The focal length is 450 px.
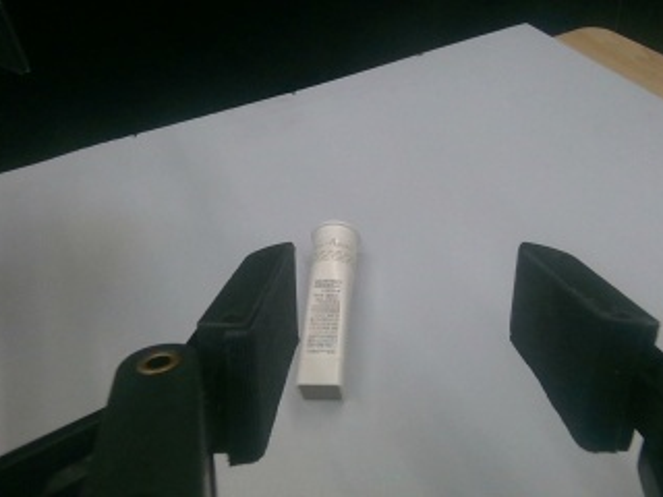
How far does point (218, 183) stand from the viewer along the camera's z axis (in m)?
0.31

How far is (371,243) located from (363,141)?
0.325 ft

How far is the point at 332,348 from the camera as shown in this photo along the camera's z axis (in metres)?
0.20

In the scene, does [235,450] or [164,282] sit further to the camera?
[164,282]

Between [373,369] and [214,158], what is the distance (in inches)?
7.69

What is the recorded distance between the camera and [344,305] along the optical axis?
211 mm

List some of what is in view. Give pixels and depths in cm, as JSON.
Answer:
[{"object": "white tube", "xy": [330, 309], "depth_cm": 20.8}]

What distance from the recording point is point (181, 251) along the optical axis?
0.879 feet

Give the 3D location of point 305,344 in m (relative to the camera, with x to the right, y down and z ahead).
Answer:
(-0.011, 0.042, 0.199)

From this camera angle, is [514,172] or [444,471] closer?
[444,471]

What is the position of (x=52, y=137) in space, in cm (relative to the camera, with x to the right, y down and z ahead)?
(-25.8, -10.3, 43.2)

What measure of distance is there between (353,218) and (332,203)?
0.73 inches

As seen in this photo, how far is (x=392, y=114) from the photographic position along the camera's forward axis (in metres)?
0.35

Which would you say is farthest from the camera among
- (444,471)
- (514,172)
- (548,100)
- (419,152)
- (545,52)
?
(545,52)

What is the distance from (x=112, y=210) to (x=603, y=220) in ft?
1.00

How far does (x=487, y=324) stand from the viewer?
22.0 centimetres

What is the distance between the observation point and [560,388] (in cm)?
7.6

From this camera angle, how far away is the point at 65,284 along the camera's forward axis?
258 mm
